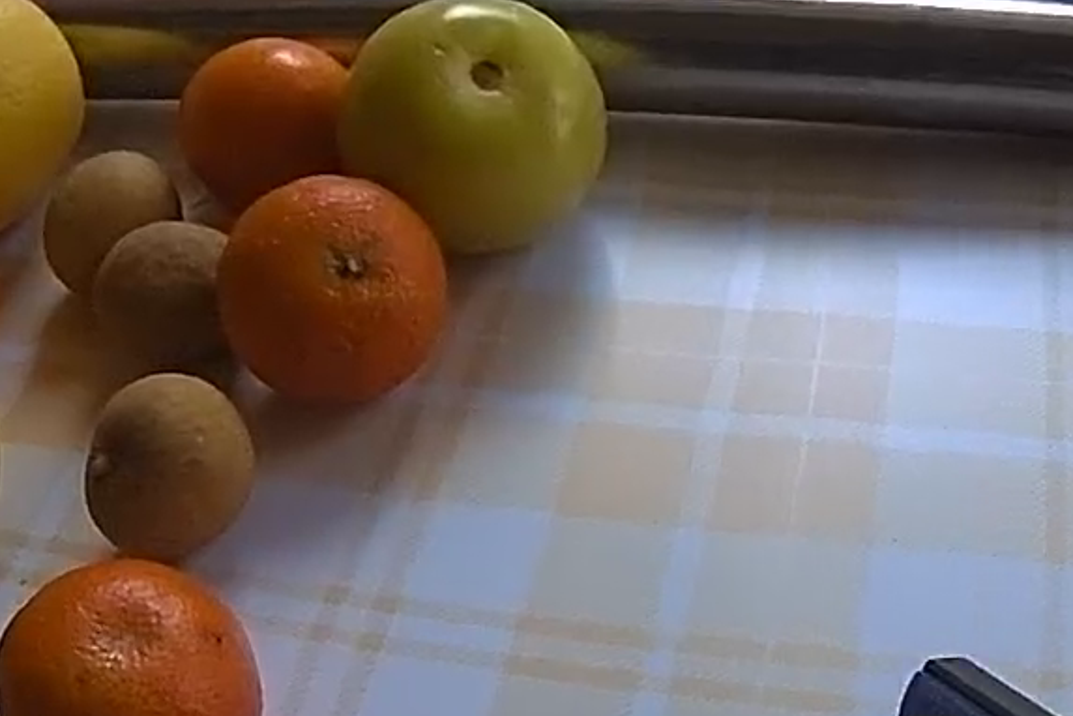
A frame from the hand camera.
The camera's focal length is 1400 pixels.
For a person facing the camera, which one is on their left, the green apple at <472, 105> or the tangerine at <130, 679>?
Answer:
the green apple
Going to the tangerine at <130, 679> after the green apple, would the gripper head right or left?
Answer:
left
